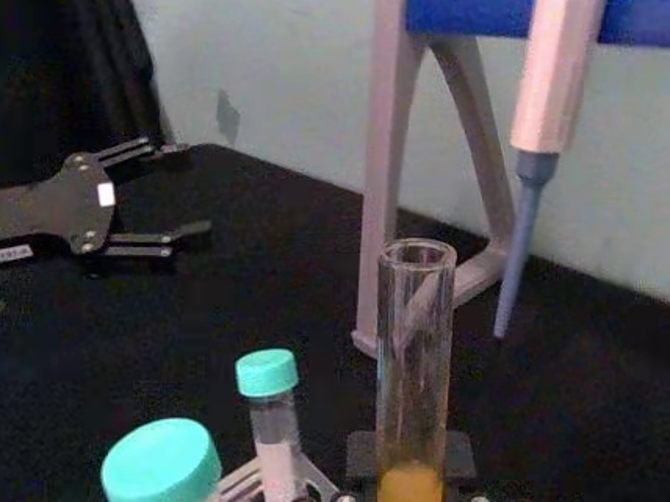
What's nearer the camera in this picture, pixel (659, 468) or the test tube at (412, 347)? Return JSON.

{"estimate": "test tube at (412, 347)"}

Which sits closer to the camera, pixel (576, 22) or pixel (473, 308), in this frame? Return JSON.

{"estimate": "pixel (576, 22)"}

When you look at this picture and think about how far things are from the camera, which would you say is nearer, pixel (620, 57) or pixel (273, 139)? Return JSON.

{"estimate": "pixel (620, 57)"}

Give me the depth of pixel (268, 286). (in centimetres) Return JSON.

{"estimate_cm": 52}

